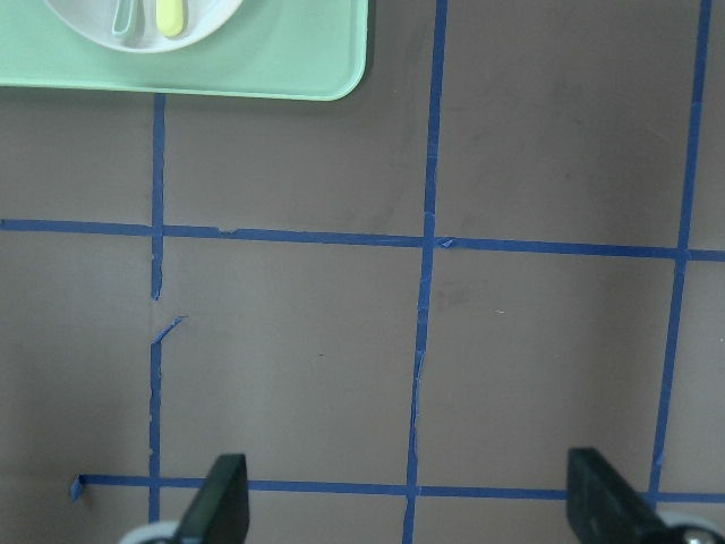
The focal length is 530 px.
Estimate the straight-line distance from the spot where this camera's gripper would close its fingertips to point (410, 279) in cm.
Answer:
32.7

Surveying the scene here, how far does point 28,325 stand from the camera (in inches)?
18.67

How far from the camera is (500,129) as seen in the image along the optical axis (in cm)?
46.7

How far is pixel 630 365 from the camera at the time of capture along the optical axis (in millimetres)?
498

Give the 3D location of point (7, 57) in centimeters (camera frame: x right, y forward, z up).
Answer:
(-30.5, 44.6, 18.5)

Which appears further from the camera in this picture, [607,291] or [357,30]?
[607,291]

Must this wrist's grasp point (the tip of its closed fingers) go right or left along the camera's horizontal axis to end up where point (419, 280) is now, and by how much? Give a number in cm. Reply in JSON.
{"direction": "right", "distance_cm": 3.9}

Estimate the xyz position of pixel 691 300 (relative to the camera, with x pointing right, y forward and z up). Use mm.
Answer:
(307, 492, -25)

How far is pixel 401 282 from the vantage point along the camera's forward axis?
48.1 cm

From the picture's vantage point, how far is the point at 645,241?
0.484 metres

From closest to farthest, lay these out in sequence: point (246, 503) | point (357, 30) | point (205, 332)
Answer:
point (246, 503) < point (357, 30) < point (205, 332)

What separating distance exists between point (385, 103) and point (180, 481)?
0.397 meters

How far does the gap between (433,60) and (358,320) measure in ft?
0.785

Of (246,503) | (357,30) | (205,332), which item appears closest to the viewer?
(246,503)

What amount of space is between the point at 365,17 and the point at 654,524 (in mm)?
433

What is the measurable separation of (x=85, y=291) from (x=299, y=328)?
195 mm

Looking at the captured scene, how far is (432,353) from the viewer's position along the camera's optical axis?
0.490 m

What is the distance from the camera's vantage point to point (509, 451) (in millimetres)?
505

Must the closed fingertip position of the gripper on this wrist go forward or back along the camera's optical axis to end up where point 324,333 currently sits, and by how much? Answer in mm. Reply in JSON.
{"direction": "forward", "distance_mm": 324}

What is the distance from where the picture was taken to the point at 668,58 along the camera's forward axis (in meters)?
0.464

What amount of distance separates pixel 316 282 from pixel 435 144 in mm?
163

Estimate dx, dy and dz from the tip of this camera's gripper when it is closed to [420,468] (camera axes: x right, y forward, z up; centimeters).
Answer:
(4.2, 34.4, -12.9)

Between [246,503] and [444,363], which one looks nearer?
[246,503]

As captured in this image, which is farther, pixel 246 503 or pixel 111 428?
pixel 111 428

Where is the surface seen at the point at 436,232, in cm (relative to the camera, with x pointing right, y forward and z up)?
(6.6, 47.7, 3.7)

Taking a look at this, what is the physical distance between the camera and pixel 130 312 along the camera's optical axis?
0.476 m

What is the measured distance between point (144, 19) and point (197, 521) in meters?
0.454
